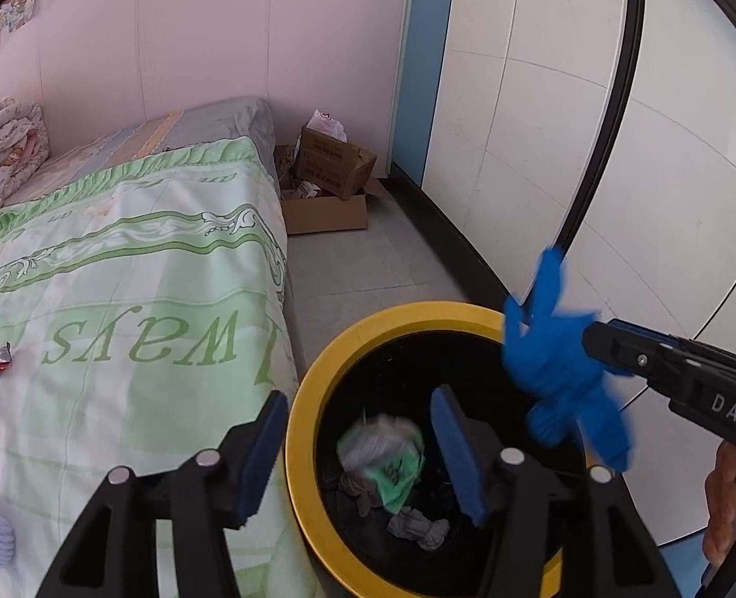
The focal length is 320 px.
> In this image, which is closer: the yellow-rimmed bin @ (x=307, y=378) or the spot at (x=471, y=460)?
The spot at (x=471, y=460)
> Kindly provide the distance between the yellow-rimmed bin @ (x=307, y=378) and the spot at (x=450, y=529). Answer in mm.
About 322 millimeters
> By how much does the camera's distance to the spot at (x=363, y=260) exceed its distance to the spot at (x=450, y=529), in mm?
About 897 millimeters
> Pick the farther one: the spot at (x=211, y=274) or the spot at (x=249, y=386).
The spot at (x=211, y=274)
